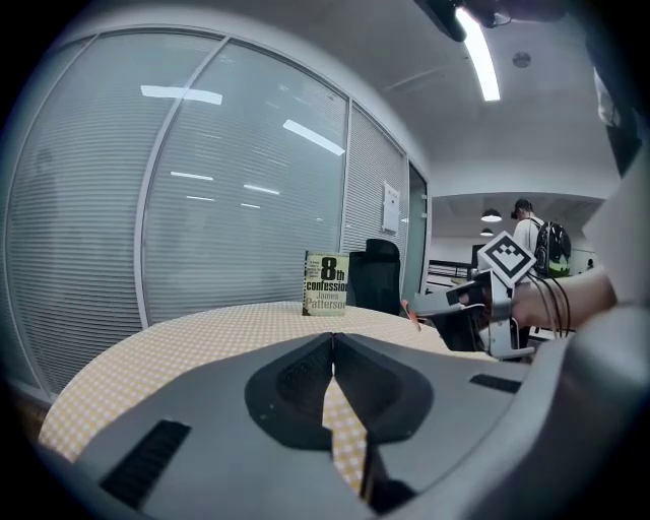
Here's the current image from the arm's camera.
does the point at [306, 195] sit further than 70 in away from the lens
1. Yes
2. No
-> 2
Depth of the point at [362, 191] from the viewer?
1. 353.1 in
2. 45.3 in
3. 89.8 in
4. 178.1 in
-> 2
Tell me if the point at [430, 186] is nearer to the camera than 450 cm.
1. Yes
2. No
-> 1
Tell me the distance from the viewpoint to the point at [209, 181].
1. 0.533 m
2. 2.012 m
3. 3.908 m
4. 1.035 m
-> 1
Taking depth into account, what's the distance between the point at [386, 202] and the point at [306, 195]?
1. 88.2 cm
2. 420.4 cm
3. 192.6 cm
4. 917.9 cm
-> 1
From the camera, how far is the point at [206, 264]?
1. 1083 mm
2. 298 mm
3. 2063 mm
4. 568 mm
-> 4
